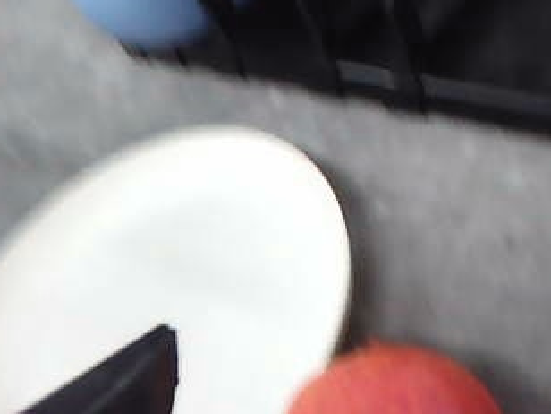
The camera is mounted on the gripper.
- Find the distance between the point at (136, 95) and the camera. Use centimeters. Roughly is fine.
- 51 centimeters
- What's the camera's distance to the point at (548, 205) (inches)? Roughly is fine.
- 13 inches
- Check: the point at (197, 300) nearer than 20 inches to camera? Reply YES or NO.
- YES
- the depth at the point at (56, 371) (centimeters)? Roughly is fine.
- 41 centimeters
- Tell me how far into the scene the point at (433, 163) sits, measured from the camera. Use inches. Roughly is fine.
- 15 inches
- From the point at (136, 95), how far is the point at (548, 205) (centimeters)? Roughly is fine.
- 28 centimeters
